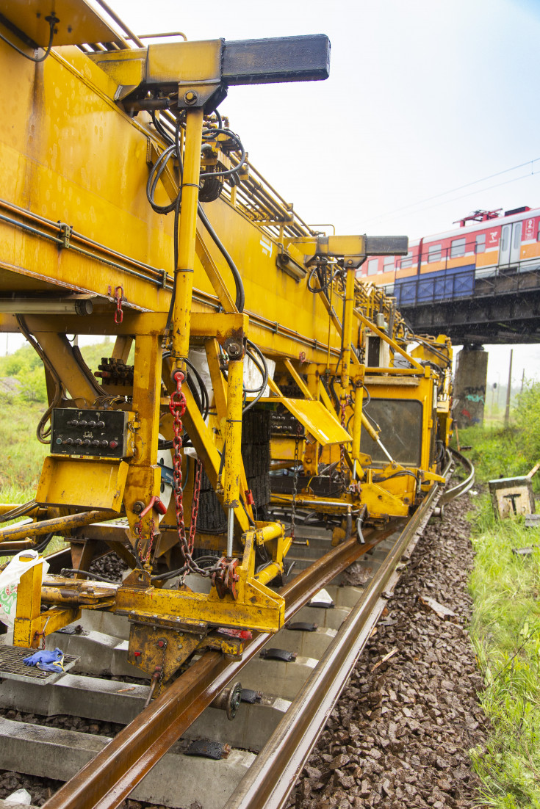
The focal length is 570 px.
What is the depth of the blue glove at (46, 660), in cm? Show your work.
Edge pixels: (22, 661), (63, 659)
True span: about 23.3 cm
Apparent span = sqrt((63 - 22)^2 + (661 - 659)^2) = 41 px
Distance from the camera = focal length * true span / apparent span = 570 * 23.3 / 41 = 323.9 cm
